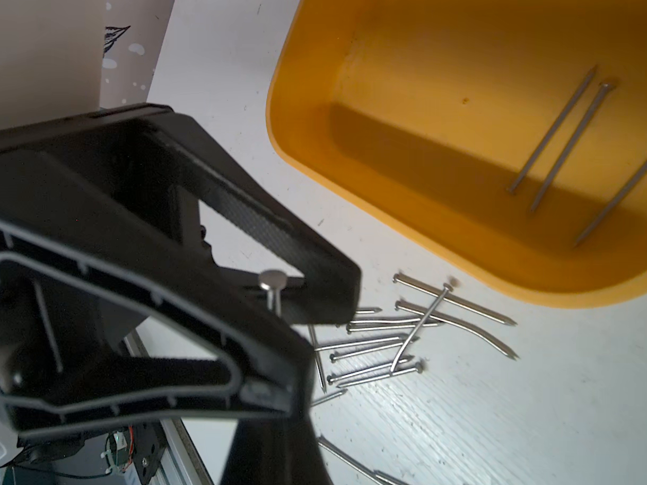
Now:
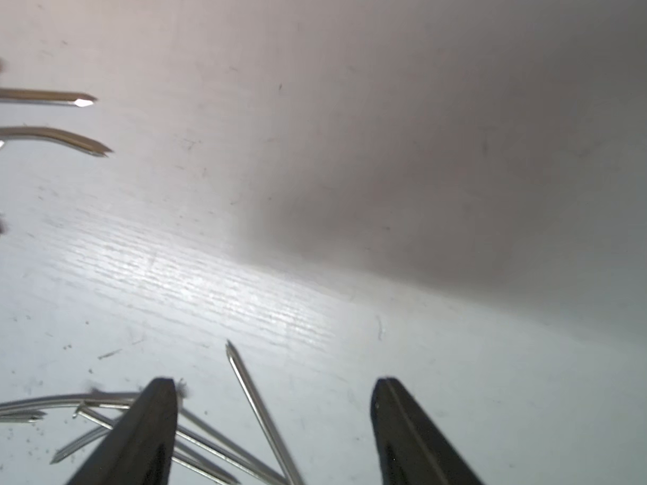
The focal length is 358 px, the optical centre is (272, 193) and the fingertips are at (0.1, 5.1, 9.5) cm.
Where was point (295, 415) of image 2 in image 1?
out of view
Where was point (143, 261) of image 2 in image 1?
[521, 437]
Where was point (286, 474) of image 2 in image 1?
out of view
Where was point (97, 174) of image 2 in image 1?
[503, 366]
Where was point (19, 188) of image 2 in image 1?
[445, 351]
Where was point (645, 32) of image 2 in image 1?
out of view
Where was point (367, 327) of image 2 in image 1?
out of view
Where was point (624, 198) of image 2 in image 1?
out of view
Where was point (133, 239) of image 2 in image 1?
[516, 418]
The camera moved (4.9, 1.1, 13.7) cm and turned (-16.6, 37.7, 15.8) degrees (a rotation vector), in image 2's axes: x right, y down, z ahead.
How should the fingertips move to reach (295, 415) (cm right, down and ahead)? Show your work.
Match in image 1: out of view, so can't triangulate
Estimated depth ≈ 14.3 cm
Right of the camera ≈ 0.9 cm
Down from the camera ≈ 8.3 cm
Offset = (right, down, depth) − fingertips = (0.9, 8.3, 14.3) − (0.1, 5.1, 9.5) = (0.8, 3.2, 4.8) cm
Between the fingers? no
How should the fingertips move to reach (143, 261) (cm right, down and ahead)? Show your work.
Match in image 1: (521, 437)
Lens distortion: small
Corrected for the turn = (521, 437) rotated by (16.6, -37.7, -15.8) degrees = (273, 250)
Parallax in x = 273 − 143 = 130 px
Pixels from centre = 273 − 272 = 1 px
Depth = (focal length × move right − pixels from centre × move ahead) ÷ parallax = (358 × 4.9 − 1 × 13.7) ÷ 130 = (1754.2 − 13.7) ÷ 130 = 1740.5 ÷ 130 = 13.4 cm
Right of the camera = (x − centre x) × depth ÷ focal length = (143 − 272) × 13.4 ÷ 358 = -4.8 cm
Down from the camera = (y − centre y) × depth ÷ focal length = (261 − 193) × 13.4 ÷ 358 = 2.5 cm
Offset = (right, down, depth) − fingertips = (-4.8, 2.5, 13.4) − (0.1, 5.1, 9.5) = (-4.9, -2.6, 3.9) cm
Between the fingers? no
